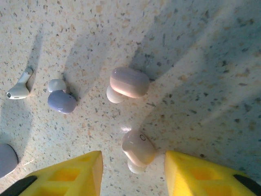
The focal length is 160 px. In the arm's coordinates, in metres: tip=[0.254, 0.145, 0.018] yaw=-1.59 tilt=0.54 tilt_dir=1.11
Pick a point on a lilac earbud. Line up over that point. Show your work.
Lilac earbud: pixel (61, 101)
Spot straight below the gripper: (133, 158)
Error right in the image ≈ -0.055 m
Error up in the image ≈ 0.029 m
Image right, in the arm's axes = (cos(yaw), sin(yaw)) = (cos(-1.59), sin(-1.59)) = (-0.019, -1.000)
Image up, in the arm's axes = (-sin(yaw), cos(yaw)) = (1.000, -0.019)
Move = error right × image right + error up × image up = -0.055 × (-0.019, -1.000) + 0.029 × (1.000, -0.019) = (0.030, 0.054) m
Target = tip + move = (0.254, 0.145) + (0.030, 0.054) = (0.284, 0.199) m
Length of the move = √(0.030² + 0.054²) = 0.062 m
Lined up already (within 0.02 m)? 0.062 ≥ 0.02, so no
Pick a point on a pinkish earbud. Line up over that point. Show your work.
Pinkish earbud: pixel (126, 83)
Spot straight below the gripper: (133, 158)
Error right in the image ≈ -0.001 m
Error up in the image ≈ 0.044 m
Image right, in the arm's axes = (cos(yaw), sin(yaw)) = (cos(-1.59), sin(-1.59)) = (-0.019, -1.000)
Image up, in the arm's axes = (-sin(yaw), cos(yaw)) = (1.000, -0.019)
Move = error right × image right + error up × image up = -0.001 × (-0.019, -1.000) + 0.044 × (1.000, -0.019) = (0.044, 0.000) m
Target = tip + move = (0.254, 0.145) + (0.044, 0.000) = (0.298, 0.145) m
Length of the move = √(0.044² + 0.000²) = 0.044 m
Lined up already (within 0.02 m)? 0.044 ≥ 0.02, so no
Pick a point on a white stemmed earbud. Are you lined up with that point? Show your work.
White stemmed earbud: pixel (18, 90)
Spot straight below the gripper: (133, 158)
Error right in the image ≈ -0.114 m
Error up in the image ≈ 0.032 m
Image right, in the arm's axes = (cos(yaw), sin(yaw)) = (cos(-1.59), sin(-1.59)) = (-0.019, -1.000)
Image up, in the arm's axes = (-sin(yaw), cos(yaw)) = (1.000, -0.019)
Move = error right × image right + error up × image up = -0.114 × (-0.019, -1.000) + 0.032 × (1.000, -0.019) = (0.034, 0.113) m
Target = tip + move = (0.254, 0.145) + (0.034, 0.113) = (0.288, 0.258) m
Length of the move = √(0.034² + 0.113²) = 0.118 m
Lined up (within 0.02 m)? 0.118 ≥ 0.02, so no
